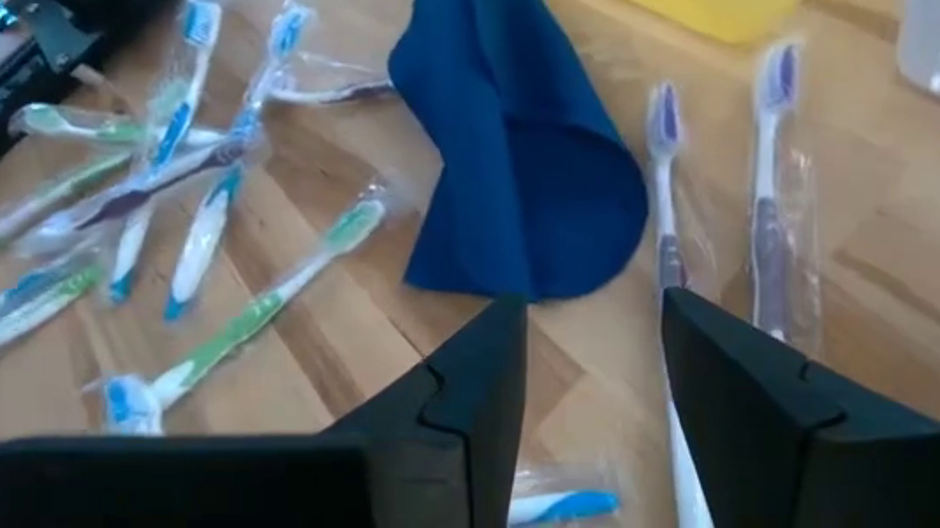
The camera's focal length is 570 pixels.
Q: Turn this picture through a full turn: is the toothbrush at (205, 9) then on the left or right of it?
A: Left.
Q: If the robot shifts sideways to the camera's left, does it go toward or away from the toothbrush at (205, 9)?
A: Toward.
